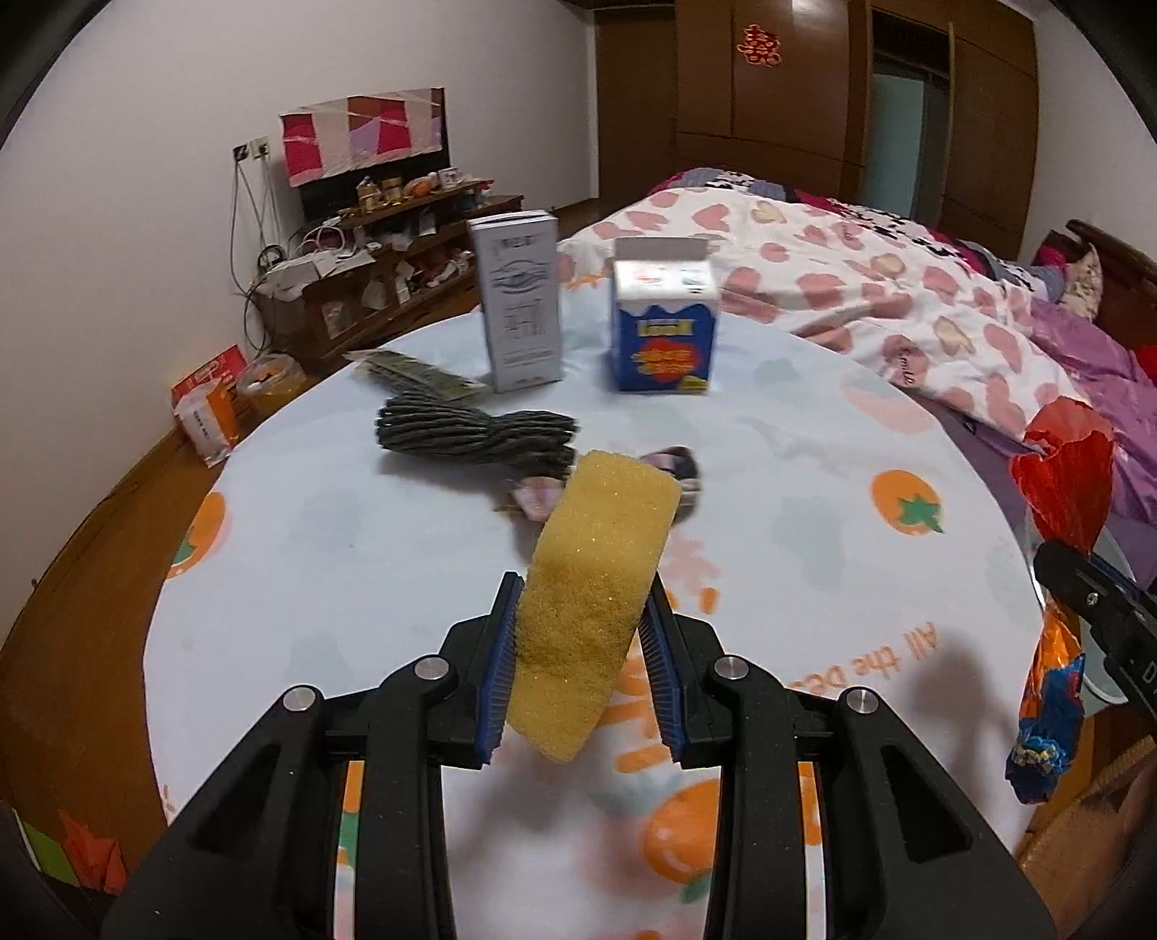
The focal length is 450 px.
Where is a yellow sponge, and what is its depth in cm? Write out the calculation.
Location: (597, 601)
Edges: (524, 586), (637, 624)
Span in pixels = √((637 - 524)² + (624 - 586)²) = 119 px
Real span ≈ 2.8 cm
Distance from the camera = focal length · real span / span in pixels = 450 · 2.8 / 119 = 10.6 cm
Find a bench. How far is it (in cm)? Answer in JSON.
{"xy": [326, 521], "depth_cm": 23.7}
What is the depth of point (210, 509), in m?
0.238
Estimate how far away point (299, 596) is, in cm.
20.1
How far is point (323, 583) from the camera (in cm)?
20.9
